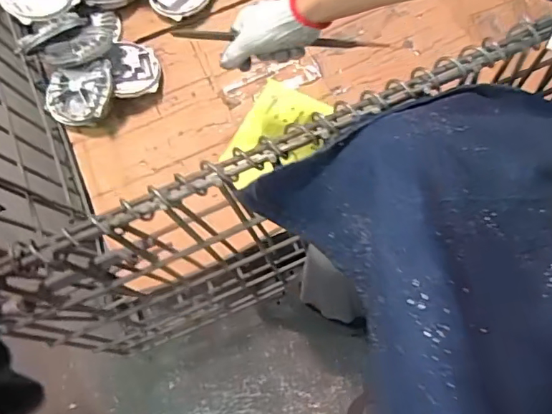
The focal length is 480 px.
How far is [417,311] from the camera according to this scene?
332 millimetres

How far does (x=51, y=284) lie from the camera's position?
47.9cm

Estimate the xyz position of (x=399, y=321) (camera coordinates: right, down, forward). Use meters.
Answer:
(0.092, 0.084, 0.338)

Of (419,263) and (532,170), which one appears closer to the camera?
(419,263)

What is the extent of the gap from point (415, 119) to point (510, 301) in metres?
0.168

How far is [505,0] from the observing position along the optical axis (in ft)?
2.584

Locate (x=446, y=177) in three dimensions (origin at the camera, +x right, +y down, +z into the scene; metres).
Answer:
(0.132, -0.022, 0.352)

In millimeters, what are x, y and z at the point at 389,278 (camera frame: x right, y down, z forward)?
(86, 53, 350)

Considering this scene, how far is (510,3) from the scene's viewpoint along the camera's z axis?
78.7 centimetres

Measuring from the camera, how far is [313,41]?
0.627m

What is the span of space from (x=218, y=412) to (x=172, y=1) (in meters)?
0.715

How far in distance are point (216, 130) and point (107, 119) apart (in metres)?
0.183

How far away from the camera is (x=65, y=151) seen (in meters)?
0.826

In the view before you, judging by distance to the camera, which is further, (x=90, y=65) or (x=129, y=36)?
(x=129, y=36)

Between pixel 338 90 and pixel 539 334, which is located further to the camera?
pixel 338 90

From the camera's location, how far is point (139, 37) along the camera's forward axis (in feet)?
2.849

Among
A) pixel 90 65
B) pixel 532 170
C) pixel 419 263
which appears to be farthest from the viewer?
pixel 90 65

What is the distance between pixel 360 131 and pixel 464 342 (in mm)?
183

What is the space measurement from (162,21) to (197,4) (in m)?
0.068

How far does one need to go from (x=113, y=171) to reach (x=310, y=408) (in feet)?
1.677

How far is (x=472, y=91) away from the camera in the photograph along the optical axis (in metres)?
0.409

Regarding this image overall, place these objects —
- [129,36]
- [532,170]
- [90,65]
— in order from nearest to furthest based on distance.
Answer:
[532,170]
[90,65]
[129,36]

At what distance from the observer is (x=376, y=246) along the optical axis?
36.7 cm
